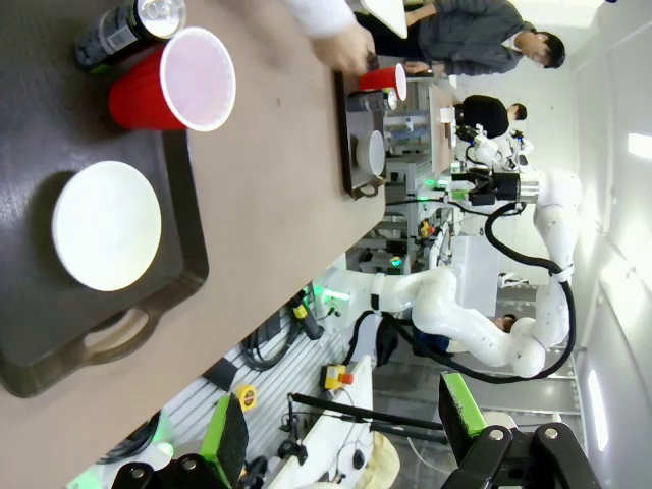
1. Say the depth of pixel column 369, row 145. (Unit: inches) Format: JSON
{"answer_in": 40.8}
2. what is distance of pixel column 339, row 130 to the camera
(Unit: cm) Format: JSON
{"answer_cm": 96.6}
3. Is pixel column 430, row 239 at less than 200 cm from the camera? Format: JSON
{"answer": false}
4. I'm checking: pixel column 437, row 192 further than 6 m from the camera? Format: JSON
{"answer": false}
